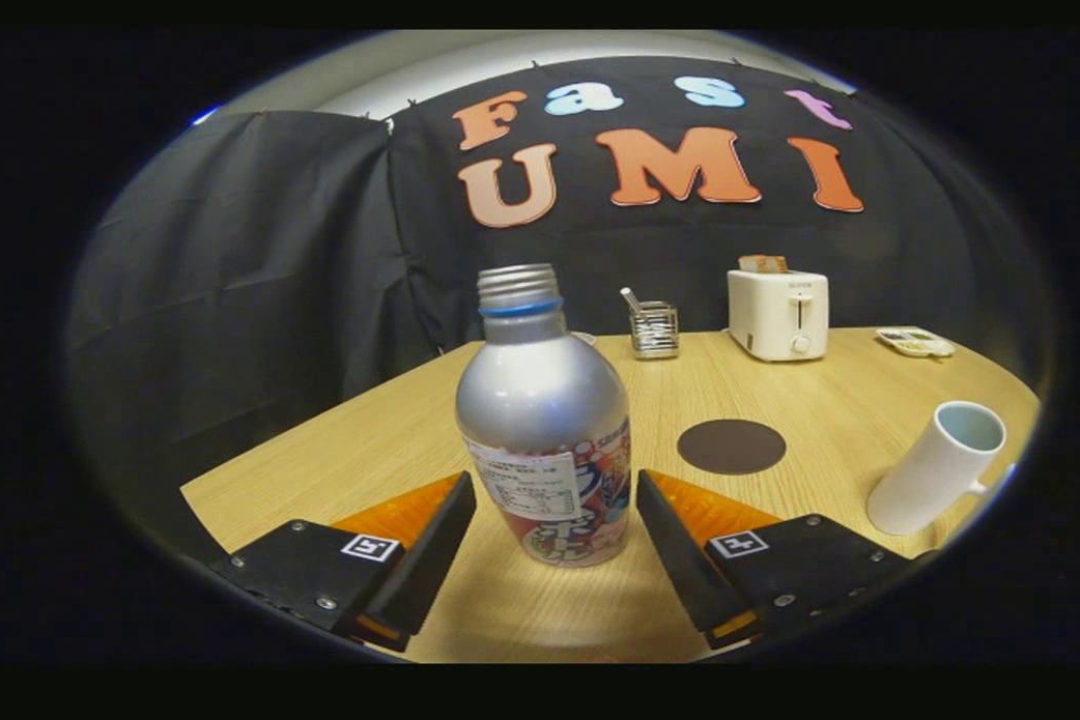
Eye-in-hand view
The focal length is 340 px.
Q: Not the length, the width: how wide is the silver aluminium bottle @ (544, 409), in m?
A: Just about 0.063 m.
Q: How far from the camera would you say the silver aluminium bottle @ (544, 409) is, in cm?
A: That's 10.8 cm.
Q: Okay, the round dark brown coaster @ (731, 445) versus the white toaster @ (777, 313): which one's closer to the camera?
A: the round dark brown coaster
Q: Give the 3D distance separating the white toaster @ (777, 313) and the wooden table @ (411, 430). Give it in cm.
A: ~51.8 cm
